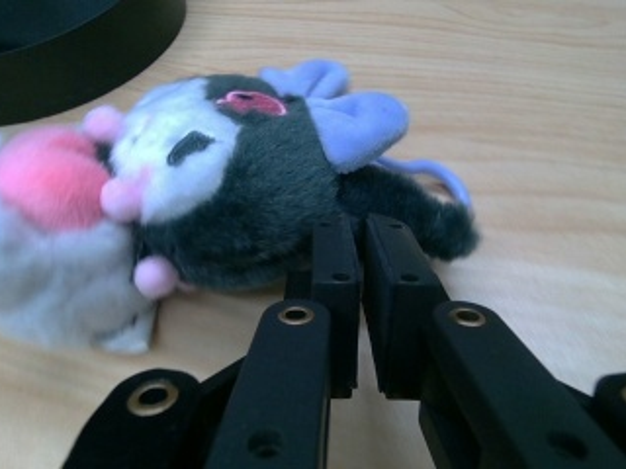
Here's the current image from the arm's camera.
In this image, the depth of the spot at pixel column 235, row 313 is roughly thirteen centimetres.
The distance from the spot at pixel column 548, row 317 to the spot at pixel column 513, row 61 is twelve centimetres.
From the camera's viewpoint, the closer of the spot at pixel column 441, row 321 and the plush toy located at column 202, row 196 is the spot at pixel column 441, row 321.
